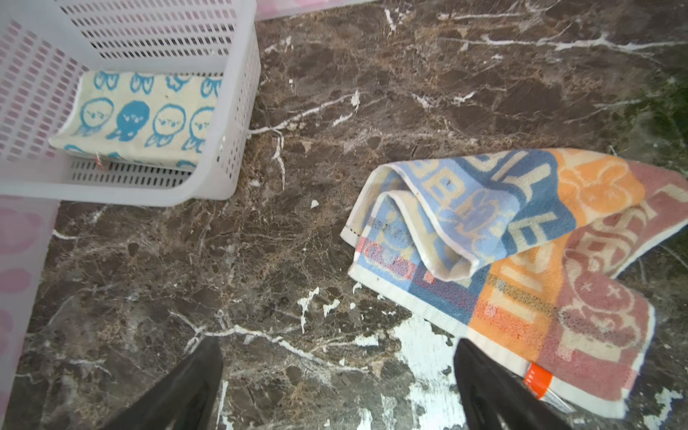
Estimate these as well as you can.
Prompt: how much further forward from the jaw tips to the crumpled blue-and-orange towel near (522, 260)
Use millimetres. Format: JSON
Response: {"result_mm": 129}

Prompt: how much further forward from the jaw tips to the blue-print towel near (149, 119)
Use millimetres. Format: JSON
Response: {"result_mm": 285}

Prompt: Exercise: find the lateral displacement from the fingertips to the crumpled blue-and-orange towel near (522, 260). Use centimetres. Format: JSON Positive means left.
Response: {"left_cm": -18.7}

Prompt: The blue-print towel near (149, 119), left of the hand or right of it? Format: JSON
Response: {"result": "left"}

